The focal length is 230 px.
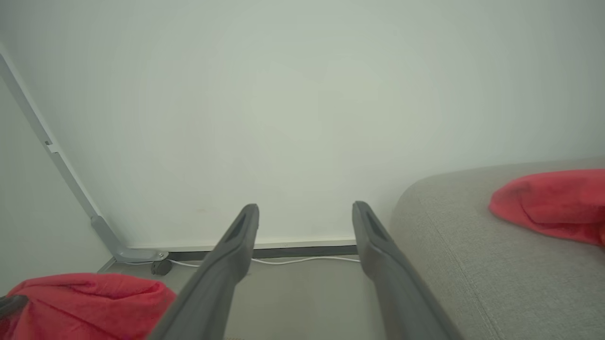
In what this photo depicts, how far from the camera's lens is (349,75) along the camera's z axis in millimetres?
523

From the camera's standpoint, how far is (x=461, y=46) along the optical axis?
1.539 ft

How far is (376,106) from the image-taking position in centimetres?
55.0

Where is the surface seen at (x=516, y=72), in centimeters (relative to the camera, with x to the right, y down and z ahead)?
(45.8, -24.7, 47.7)

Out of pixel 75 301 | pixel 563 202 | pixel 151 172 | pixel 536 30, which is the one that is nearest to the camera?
pixel 75 301

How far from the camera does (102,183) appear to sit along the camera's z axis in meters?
0.751

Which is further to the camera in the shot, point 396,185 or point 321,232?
point 321,232

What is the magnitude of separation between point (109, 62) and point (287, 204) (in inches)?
22.94

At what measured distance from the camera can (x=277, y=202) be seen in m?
0.719

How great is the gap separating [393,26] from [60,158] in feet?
3.233

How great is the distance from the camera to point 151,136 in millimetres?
651

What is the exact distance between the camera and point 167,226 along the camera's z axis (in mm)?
820

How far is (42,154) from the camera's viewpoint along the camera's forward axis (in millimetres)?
649

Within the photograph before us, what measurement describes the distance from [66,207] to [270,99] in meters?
0.728

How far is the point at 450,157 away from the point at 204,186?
2.272ft

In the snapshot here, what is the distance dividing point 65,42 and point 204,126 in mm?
387

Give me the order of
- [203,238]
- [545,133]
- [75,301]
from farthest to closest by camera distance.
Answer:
[203,238], [545,133], [75,301]

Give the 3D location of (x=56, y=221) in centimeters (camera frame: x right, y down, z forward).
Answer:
(-73.8, 10.2, 67.4)

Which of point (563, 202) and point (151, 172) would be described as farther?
point (151, 172)

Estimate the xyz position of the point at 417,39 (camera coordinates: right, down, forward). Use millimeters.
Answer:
(238, -306, 473)

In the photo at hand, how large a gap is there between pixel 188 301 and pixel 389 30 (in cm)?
58.0

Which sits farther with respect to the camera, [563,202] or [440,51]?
[440,51]

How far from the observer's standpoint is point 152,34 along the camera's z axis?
52.3cm
